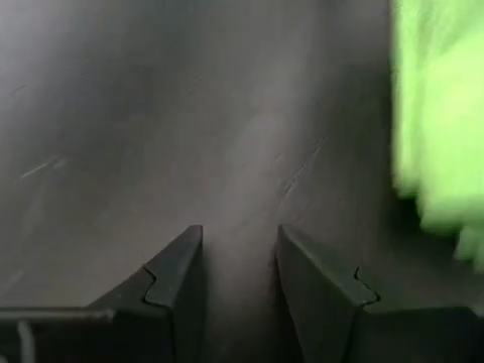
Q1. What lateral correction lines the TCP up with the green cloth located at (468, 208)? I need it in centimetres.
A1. Right by 7.4 cm

